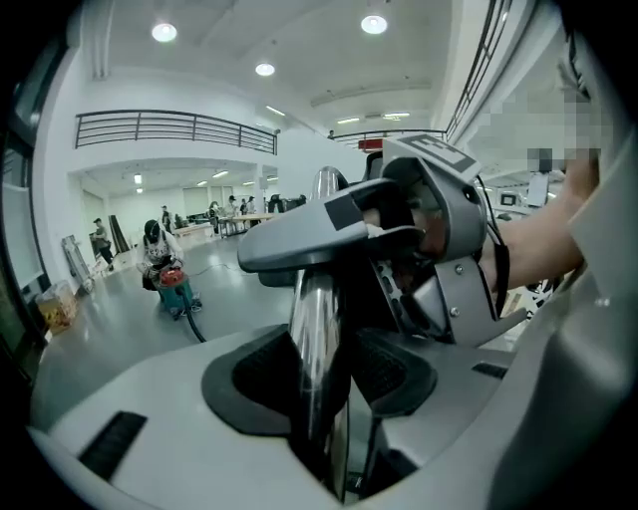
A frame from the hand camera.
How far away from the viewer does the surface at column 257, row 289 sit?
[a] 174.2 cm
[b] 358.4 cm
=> a
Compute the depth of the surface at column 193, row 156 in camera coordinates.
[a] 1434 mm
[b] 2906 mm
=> b
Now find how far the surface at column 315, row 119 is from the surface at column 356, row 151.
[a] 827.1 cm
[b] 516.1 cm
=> b
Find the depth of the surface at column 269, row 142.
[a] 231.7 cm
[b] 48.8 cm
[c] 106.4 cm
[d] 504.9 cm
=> d
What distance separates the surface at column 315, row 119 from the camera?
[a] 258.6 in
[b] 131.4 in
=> a
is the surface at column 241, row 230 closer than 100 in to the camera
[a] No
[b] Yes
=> a
